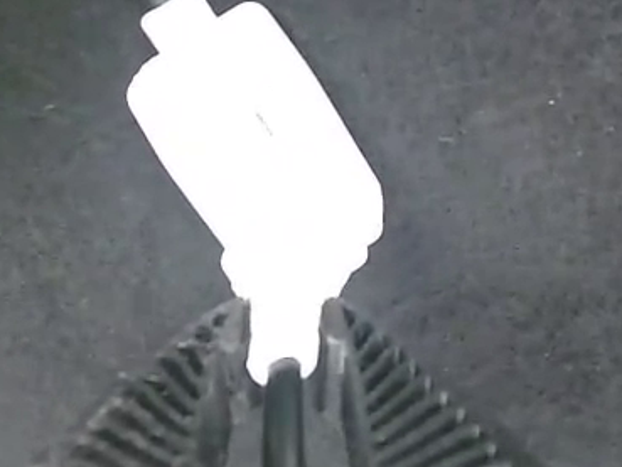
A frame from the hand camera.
The scene depth at the white connector @ (255, 152) is 13.5 cm.
From the lens, the surface at (169, 10) is about 13.7 cm away.
Looking at the surface at (326, 461) and the surface at (12, 122), the camera sits closer to the surface at (12, 122).
Between the surface at (479, 351) and the surface at (447, 83), the nearer to the camera turns out to be the surface at (447, 83).
